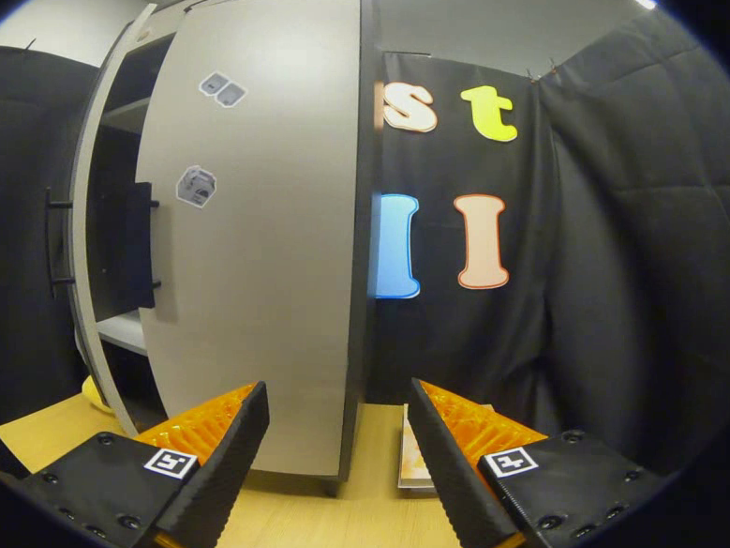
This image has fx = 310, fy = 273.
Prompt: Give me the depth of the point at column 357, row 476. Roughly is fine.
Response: 19 inches

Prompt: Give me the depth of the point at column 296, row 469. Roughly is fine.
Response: 14 inches

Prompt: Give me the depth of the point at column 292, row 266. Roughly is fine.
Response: 11 inches

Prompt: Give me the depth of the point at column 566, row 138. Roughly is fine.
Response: 29 inches

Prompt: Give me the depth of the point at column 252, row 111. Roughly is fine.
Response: 10 inches

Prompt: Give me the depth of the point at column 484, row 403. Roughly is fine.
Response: 35 inches

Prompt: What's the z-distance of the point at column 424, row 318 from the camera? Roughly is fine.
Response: 33 inches

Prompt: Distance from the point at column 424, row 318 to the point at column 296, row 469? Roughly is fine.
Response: 23 inches

